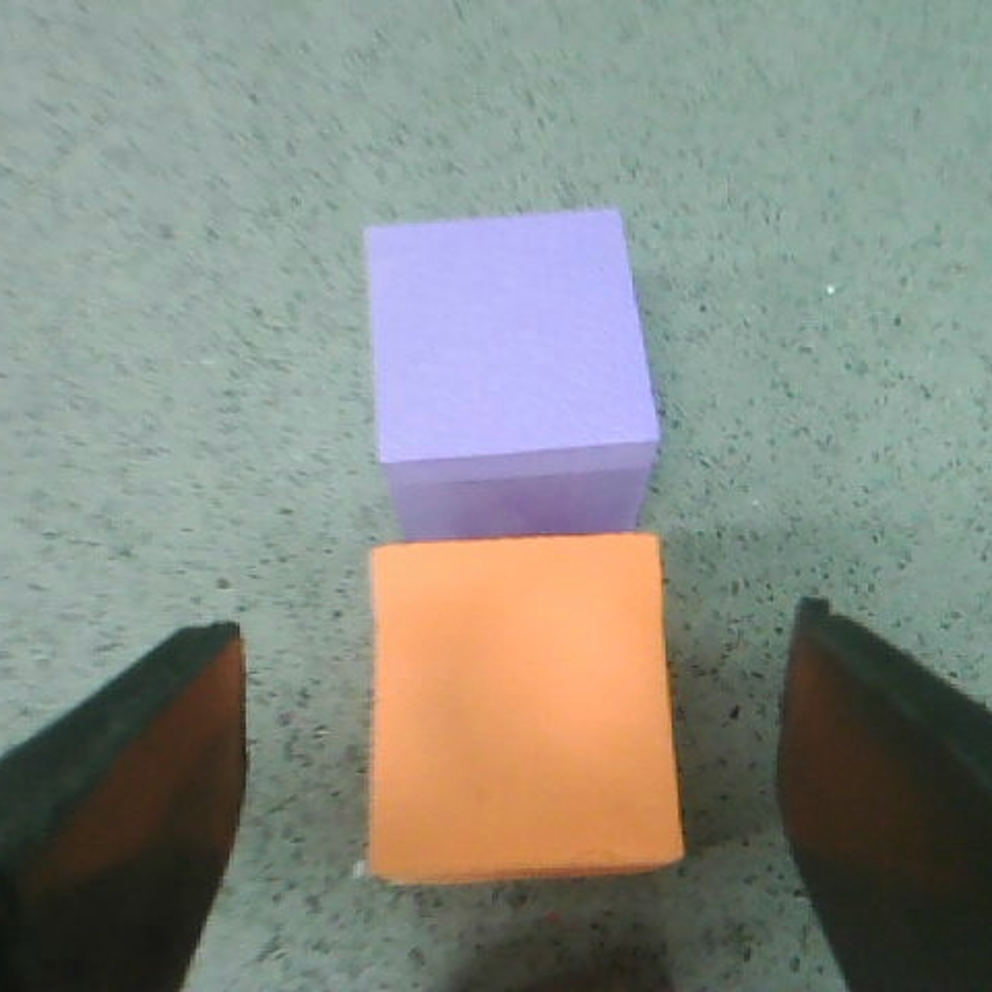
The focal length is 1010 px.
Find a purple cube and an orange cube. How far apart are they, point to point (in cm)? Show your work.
Purple cube: pixel (515, 404), depth ≈ 21.9 cm
Orange cube: pixel (519, 728), depth ≈ 19.2 cm
Offset across the image ≈ 6.3 cm
Depth offset = 21.9 - 19.2 = 2.7 cm
Total distance = √(offset across the image² + depth offset²) = √(6.3² + 2.7²) = 6.9 cm
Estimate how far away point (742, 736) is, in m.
0.248
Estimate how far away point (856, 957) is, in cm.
9.7
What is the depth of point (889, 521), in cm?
27.1
